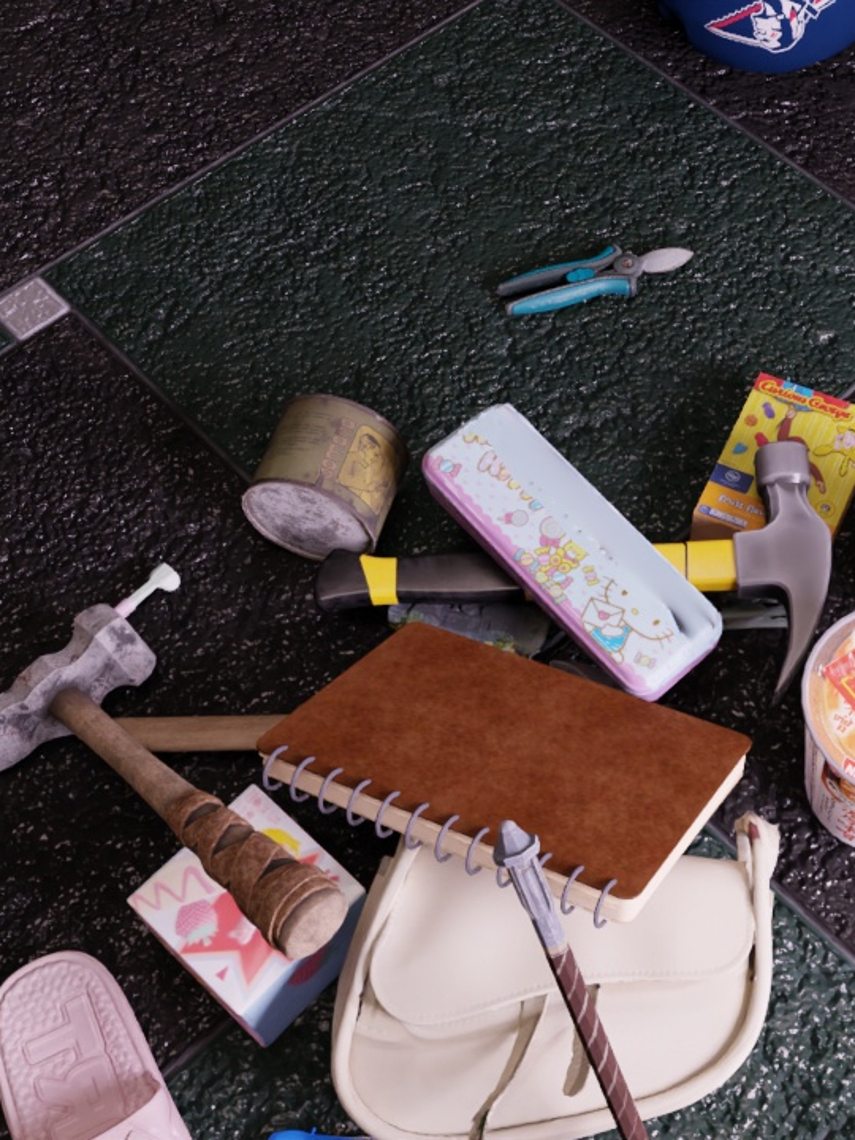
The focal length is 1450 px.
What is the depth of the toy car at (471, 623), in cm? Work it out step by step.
Edges: (388, 608), (543, 645)
Real size ≈ 10.2 cm
Size in the image = sqrt((543 - 388)^2 + (645 - 608)^2) = 159 px
Distance = focal length * real size / size in the image = 1450 * 10.2 / 159 = 93.0 cm
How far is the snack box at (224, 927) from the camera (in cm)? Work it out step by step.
Edges: (180, 849), (323, 990)
Real size ≈ 11.1 cm
Size in the image = sqrt((323 - 180)^2 + (990 - 849)^2) = 201 px
Distance = focal length * real size / size in the image = 1450 * 11.1 / 201 = 80.1 cm
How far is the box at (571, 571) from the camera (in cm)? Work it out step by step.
Edges: (452, 433), (691, 668)
Real size ≈ 20.3 cm
Size in the image = sqrt((691 - 452)^2 + (668 - 433)^2) = 335 px
Distance = focal length * real size / size in the image = 1450 * 20.3 / 335 = 87.9 cm
